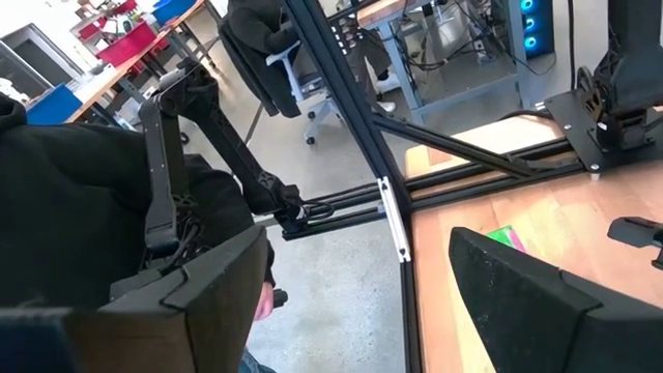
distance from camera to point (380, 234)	174.7 centimeters
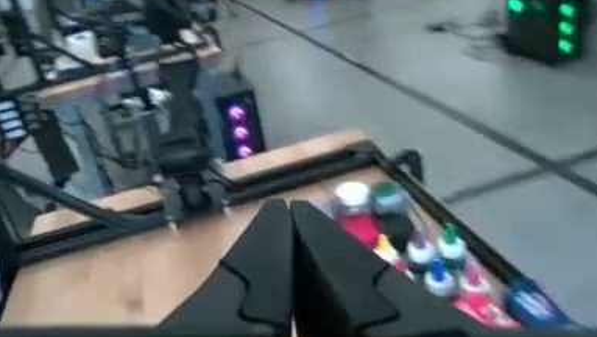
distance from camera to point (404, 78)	375.6 centimeters
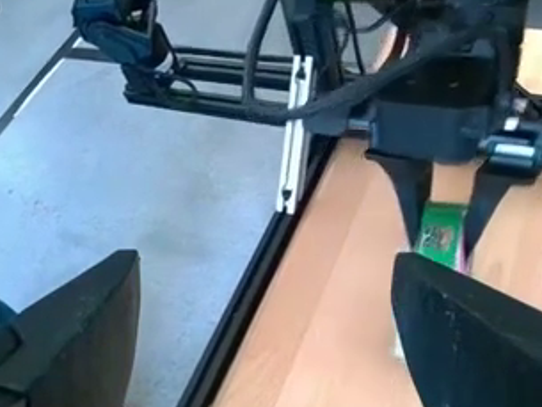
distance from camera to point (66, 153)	201.3 centimeters
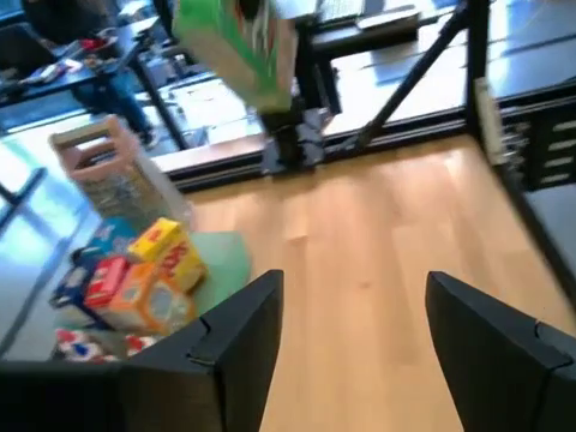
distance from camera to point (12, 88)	208.6 centimeters
